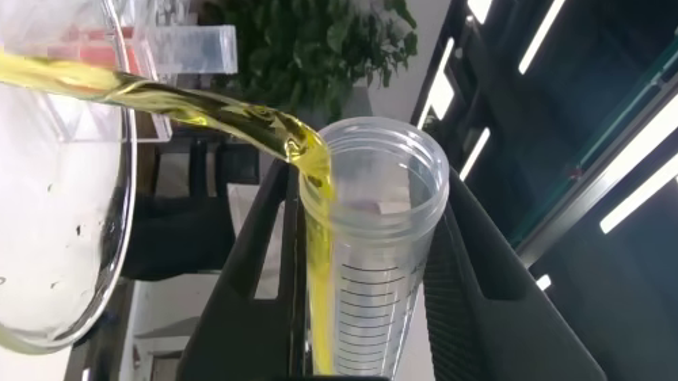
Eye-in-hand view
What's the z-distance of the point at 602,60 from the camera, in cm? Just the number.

360.0

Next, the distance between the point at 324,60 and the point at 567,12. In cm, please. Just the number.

239.4

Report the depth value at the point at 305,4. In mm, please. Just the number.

2816

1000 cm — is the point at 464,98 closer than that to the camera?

yes

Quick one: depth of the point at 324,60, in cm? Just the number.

295.1

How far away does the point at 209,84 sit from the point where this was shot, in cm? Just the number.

326.3

